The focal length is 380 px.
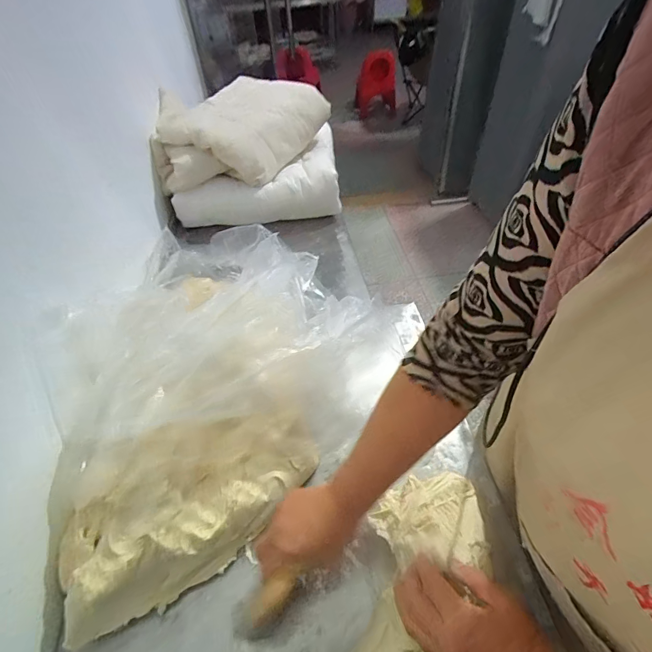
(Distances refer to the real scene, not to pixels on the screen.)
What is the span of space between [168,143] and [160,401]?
856 millimetres

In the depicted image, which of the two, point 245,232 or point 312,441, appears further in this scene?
point 245,232

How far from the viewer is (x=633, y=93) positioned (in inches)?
6.82

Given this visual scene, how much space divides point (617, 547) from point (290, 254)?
0.82 metres

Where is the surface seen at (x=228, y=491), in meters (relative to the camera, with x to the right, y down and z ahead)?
(-0.128, 0.218, 0.501)

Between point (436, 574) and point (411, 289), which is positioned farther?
point (411, 289)

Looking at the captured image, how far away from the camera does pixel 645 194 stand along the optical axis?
0.18 meters

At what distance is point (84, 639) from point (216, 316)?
0.43 meters

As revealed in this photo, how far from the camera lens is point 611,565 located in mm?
202

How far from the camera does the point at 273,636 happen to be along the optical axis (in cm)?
46.3

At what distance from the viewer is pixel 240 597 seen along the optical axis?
486 millimetres

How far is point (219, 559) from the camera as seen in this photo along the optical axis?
50.3 cm

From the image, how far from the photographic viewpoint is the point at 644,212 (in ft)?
0.57

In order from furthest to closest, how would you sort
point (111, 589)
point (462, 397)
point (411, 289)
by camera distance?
point (411, 289) → point (111, 589) → point (462, 397)

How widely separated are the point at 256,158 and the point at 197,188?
0.615ft

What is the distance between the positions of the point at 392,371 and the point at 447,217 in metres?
2.07

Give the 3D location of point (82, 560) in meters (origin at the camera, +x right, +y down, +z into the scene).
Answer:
(-0.286, 0.275, 0.446)

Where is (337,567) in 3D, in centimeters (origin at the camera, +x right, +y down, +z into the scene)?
(1.5, 32.6, 51.4)

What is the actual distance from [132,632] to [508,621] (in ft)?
1.41

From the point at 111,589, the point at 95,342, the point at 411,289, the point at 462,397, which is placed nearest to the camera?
the point at 462,397

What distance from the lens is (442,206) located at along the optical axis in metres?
2.47

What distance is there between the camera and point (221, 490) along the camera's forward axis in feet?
1.65

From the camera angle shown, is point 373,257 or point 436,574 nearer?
point 436,574
